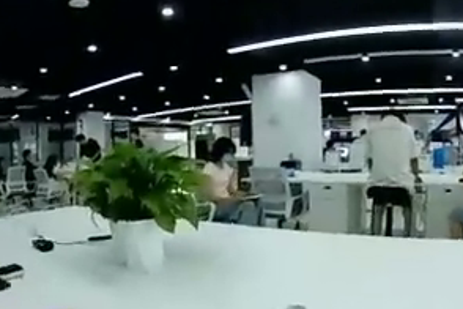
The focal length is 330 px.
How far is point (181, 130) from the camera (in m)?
5.27
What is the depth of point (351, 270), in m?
0.77
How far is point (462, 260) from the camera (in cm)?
73.6
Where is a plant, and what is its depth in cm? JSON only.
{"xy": [134, 183], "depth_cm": 76.5}
